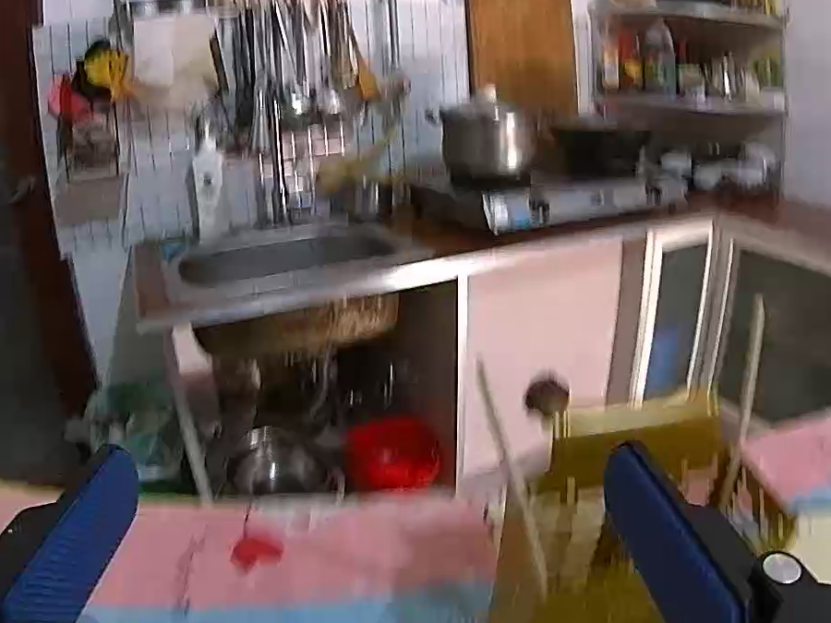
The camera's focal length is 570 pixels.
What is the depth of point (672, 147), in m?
2.045
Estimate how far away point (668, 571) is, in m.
0.077
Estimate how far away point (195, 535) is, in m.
0.413
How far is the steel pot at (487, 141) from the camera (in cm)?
140.5
